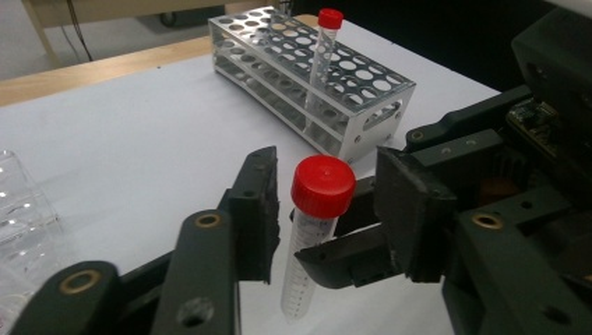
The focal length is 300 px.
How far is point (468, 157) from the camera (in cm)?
12.2
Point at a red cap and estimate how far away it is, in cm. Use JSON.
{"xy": [323, 184], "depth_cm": 9.8}
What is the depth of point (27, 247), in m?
0.22
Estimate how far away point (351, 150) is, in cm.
30.1
